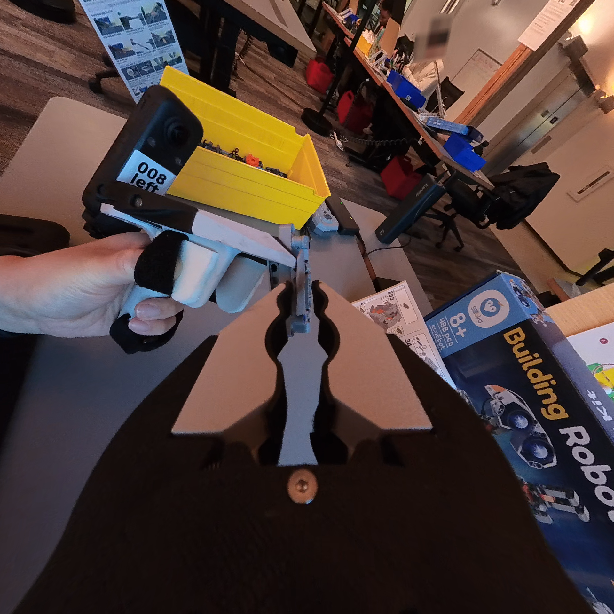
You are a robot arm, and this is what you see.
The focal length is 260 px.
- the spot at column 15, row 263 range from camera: 17 cm
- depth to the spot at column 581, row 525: 21 cm
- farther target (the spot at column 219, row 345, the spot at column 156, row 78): the spot at column 156, row 78
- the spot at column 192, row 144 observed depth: 22 cm
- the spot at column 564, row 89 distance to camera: 485 cm
